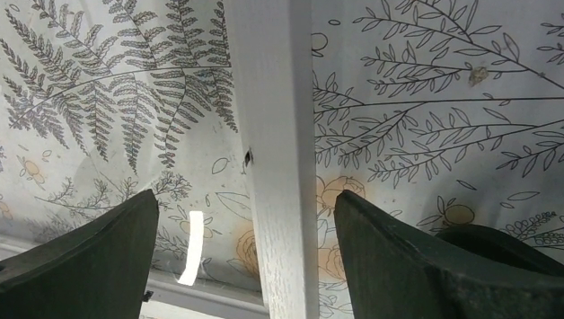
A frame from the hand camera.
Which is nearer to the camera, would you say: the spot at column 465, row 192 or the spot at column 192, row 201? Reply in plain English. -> Closer: the spot at column 465, row 192
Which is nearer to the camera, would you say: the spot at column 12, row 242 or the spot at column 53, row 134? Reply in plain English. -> Closer: the spot at column 53, row 134
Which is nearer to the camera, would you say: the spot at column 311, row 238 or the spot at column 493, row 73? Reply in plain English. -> Closer: the spot at column 493, row 73
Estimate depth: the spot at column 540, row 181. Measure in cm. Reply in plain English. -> Around 14.0 cm.
